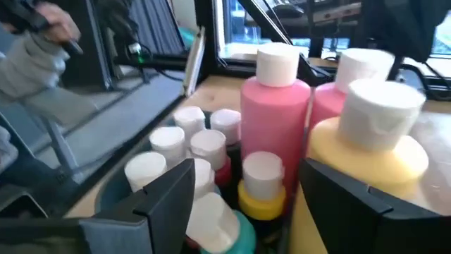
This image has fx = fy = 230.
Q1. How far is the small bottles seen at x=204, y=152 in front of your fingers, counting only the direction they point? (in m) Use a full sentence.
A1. The forward offset of the small bottles seen at x=204, y=152 from the gripper's fingertips along the gripper's axis is 0.052 m.

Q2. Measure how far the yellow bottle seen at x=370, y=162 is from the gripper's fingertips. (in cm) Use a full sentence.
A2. The Euclidean distance from the gripper fingertips to the yellow bottle seen at x=370, y=162 is 5.1 cm.

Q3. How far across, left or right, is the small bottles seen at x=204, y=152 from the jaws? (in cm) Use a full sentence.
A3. The side offset from the fingertips to the small bottles seen at x=204, y=152 works out to 2.9 cm left.

